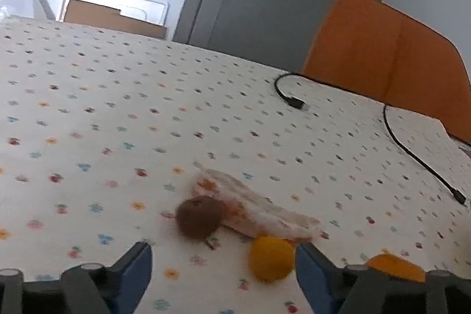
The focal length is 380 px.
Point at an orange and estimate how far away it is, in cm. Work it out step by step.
Location: (270, 255)
Opposite edges: (271, 236), (271, 281)
Apparent span = 281 - 236 = 45 px
Actual span ≈ 2.4 cm
Distance from the camera = focal length × actual span / apparent span = 380 × 2.4 / 45 = 20.3 cm
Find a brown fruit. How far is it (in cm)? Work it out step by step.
Location: (199, 216)
Opposite edges: (177, 224), (223, 211)
Apparent span = √((223 - 177)² + (224 - 211)²) = 48 px
Actual span ≈ 2.6 cm
Distance from the camera = focal length × actual span / apparent span = 380 × 2.6 / 48 = 20.6 cm
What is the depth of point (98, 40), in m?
0.408
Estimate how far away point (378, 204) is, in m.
0.306
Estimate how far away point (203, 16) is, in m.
1.592
